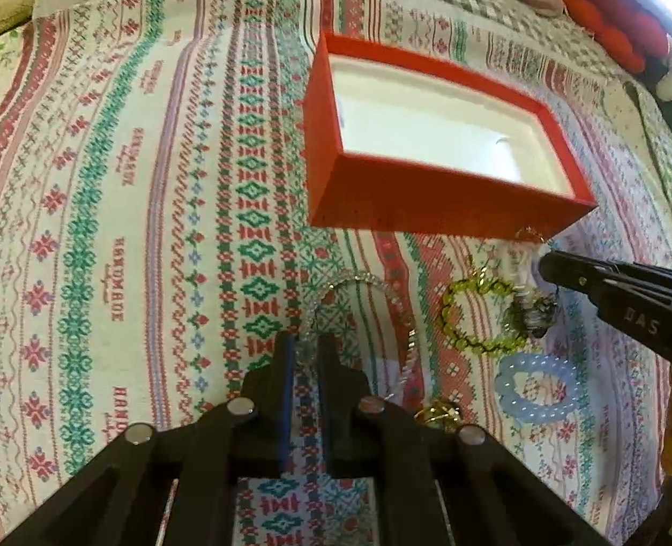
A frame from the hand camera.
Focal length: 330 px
The red box at <446, 201> — depth (metres)? Roughly is fine. Format: JSON
Answer: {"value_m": 0.15}
please estimate depth for the dark charm at <537, 313>
(Unit: metres) Roughly is fine. Format: JSON
Answer: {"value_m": 0.18}
depth check: pixel <386, 195> vs pixel <301, 121>, which is farther
Format: JSON
Answer: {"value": "pixel <301, 121>"}
